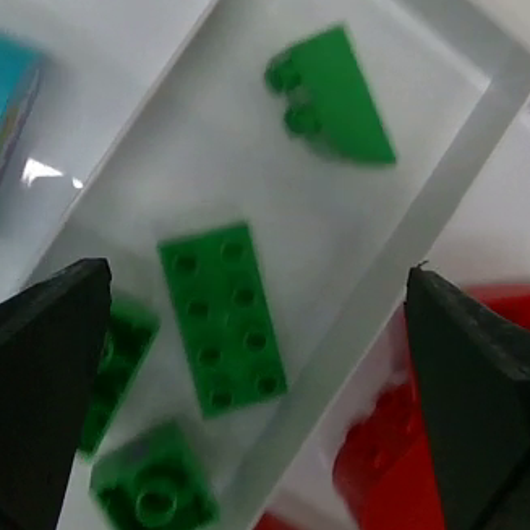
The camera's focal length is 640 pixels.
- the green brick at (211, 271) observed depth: 21.1cm
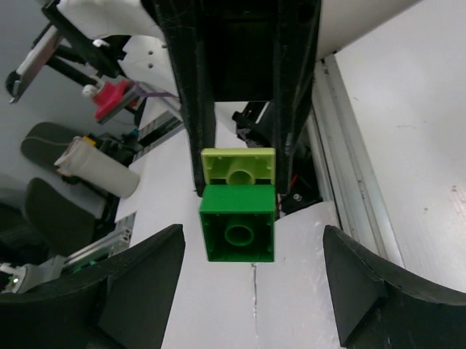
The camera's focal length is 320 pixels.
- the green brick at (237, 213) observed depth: 12.9cm
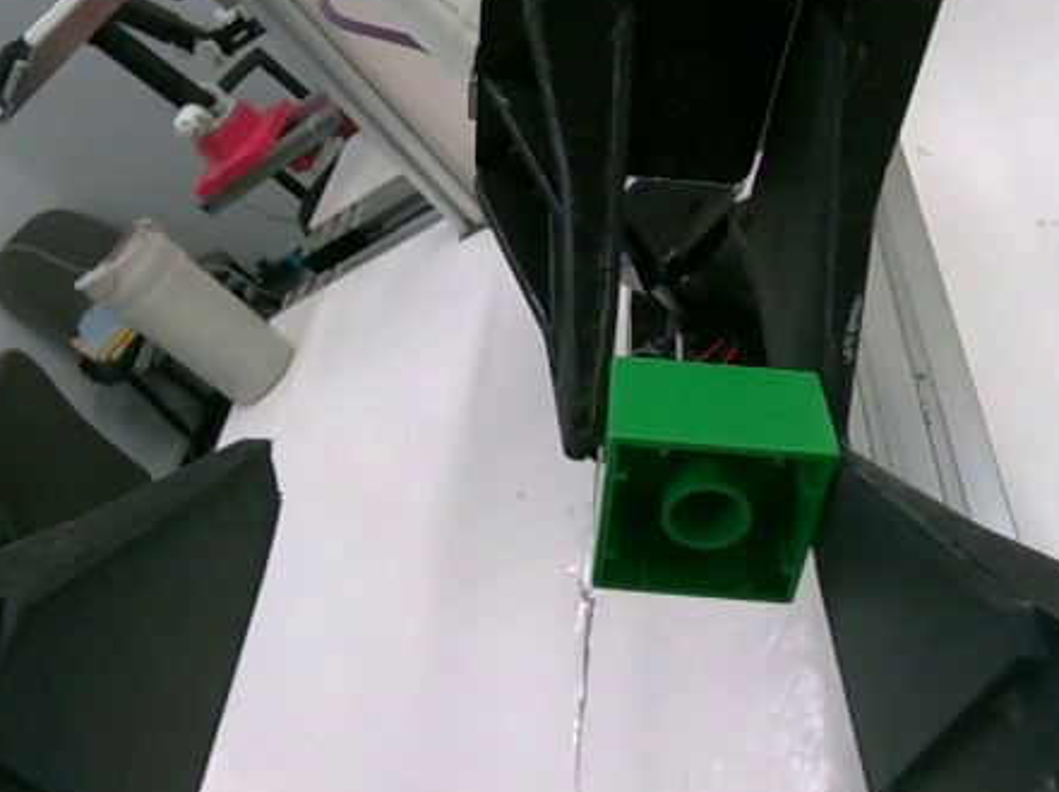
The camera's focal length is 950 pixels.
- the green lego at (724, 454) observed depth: 12.9cm
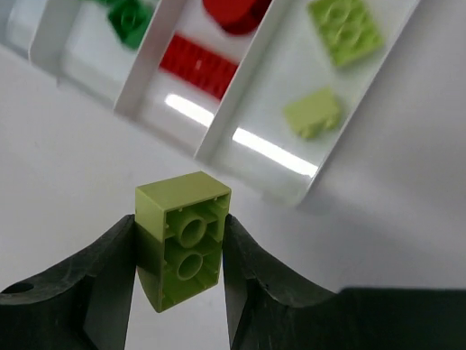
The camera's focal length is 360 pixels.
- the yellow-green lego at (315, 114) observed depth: 22.3cm
